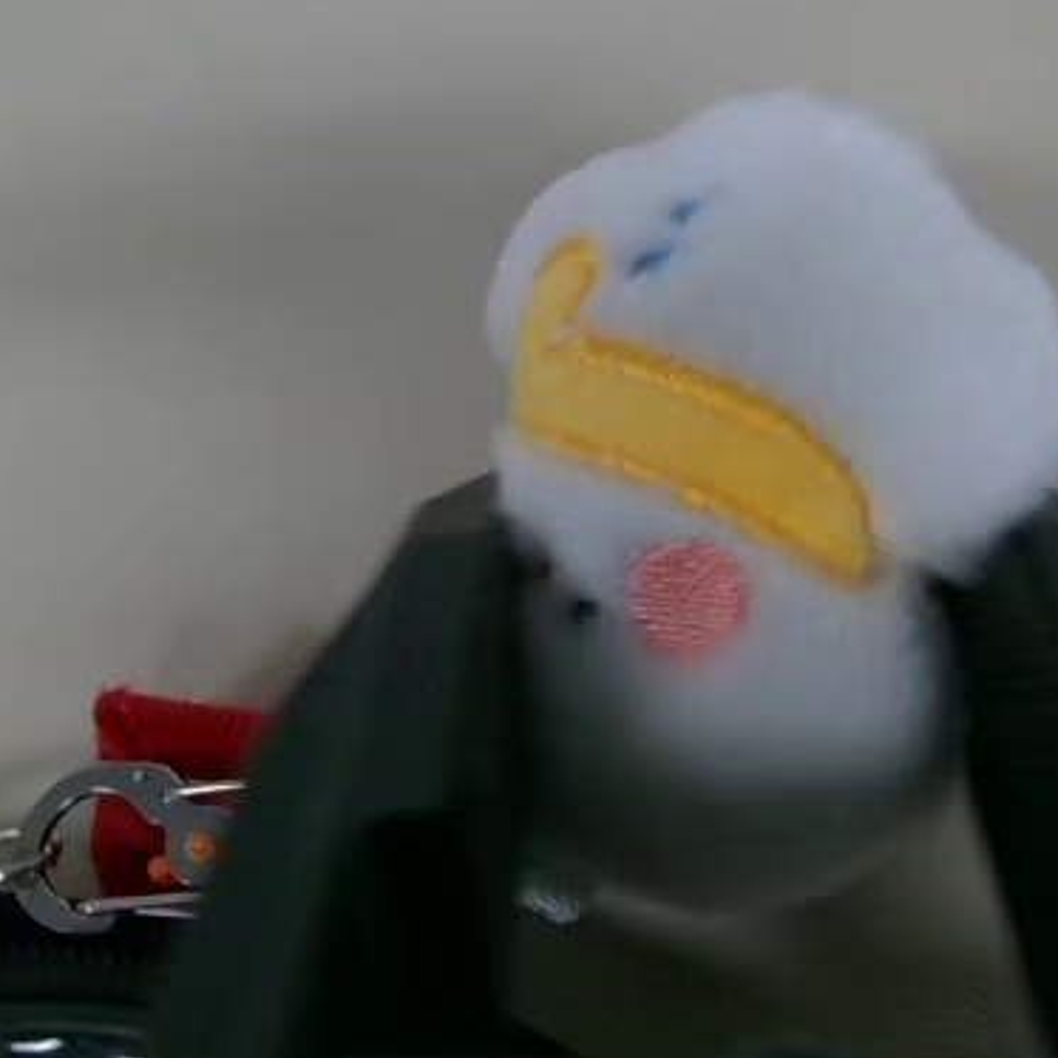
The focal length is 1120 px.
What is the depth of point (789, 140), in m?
0.08
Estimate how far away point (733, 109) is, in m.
0.09
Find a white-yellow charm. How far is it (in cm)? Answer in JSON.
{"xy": [772, 458], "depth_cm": 7.3}
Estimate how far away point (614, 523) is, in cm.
7.5
